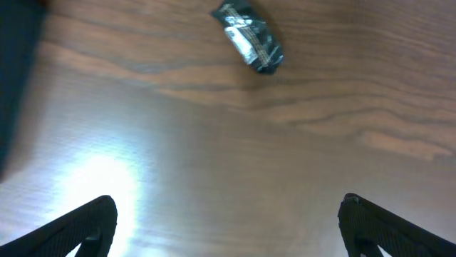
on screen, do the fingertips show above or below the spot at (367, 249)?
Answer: above
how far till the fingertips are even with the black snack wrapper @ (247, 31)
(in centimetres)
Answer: 15.6
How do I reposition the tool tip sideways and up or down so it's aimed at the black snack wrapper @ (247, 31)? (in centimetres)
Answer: right by 1.9, up by 6.3
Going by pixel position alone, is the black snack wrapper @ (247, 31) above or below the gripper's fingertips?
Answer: above
